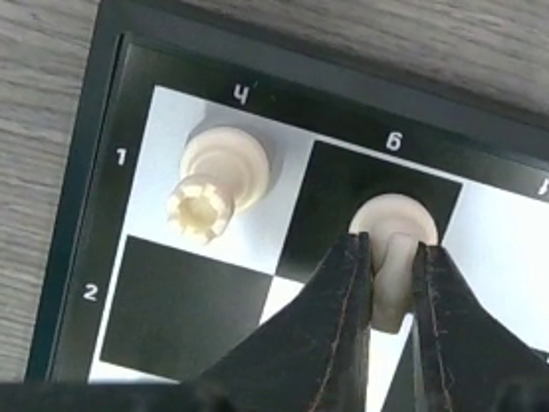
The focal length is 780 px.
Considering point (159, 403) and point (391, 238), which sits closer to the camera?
point (159, 403)

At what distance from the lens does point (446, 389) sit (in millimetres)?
77

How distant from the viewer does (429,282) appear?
0.382ft

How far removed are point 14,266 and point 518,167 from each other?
118 millimetres

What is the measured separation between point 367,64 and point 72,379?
0.095 metres

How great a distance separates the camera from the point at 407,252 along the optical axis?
14.3cm

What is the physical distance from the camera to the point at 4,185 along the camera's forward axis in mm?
186

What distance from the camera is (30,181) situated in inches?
7.28

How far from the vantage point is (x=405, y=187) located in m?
0.156

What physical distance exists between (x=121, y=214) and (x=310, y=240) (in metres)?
0.039

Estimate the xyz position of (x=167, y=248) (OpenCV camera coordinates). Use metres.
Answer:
(-0.022, 0.009, 0.168)

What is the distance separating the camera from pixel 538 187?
15.2cm

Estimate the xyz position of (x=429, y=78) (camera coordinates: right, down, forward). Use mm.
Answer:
(33, -28, 164)

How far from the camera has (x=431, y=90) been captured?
16.1cm

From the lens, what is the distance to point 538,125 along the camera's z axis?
16.4 cm

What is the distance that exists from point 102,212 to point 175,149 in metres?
0.021

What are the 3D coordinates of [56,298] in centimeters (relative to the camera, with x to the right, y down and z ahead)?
(-4.6, 1.9, 17.7)

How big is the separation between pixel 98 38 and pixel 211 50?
0.072 feet

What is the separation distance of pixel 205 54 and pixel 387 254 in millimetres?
52

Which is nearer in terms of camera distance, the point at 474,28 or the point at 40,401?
the point at 40,401
